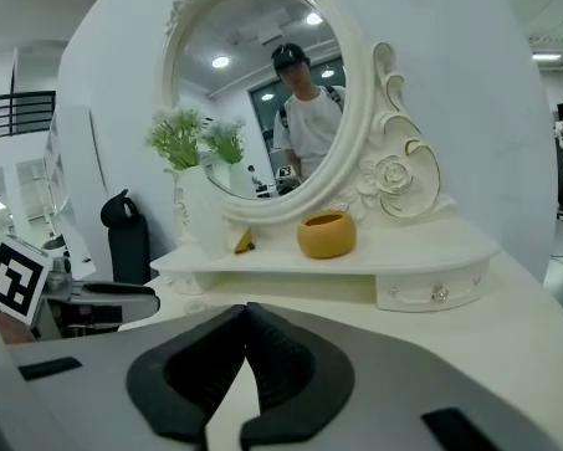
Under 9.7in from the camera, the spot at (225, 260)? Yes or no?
no

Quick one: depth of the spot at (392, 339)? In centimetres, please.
About 7.1cm from the camera.

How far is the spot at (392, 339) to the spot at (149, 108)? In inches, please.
34.5in

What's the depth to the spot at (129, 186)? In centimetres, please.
About 74.7cm.

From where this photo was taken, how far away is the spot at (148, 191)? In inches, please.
Somewhere near 26.9in.

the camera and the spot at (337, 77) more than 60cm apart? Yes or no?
no

